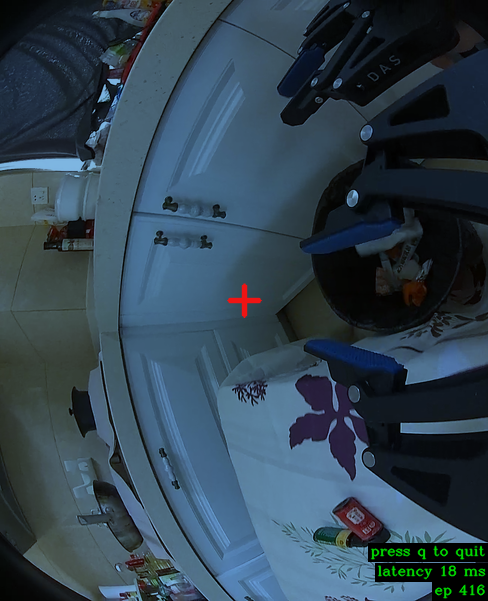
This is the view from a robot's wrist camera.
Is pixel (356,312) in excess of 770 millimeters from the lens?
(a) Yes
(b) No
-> (b) No
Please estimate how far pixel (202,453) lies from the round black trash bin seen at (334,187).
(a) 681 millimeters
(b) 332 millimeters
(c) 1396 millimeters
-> (a) 681 millimeters
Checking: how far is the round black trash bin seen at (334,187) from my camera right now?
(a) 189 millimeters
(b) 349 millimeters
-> (b) 349 millimeters
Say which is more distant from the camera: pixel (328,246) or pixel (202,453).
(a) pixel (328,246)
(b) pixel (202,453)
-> (b) pixel (202,453)
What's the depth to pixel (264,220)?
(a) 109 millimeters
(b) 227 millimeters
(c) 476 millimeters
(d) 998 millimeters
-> (c) 476 millimeters
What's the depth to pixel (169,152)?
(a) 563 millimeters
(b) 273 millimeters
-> (b) 273 millimeters
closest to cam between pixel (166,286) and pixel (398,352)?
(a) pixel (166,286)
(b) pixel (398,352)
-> (b) pixel (398,352)
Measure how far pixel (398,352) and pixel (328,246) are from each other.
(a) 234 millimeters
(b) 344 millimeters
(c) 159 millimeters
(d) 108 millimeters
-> (d) 108 millimeters
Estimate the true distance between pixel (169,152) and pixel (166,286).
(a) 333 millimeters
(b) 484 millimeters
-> (a) 333 millimeters
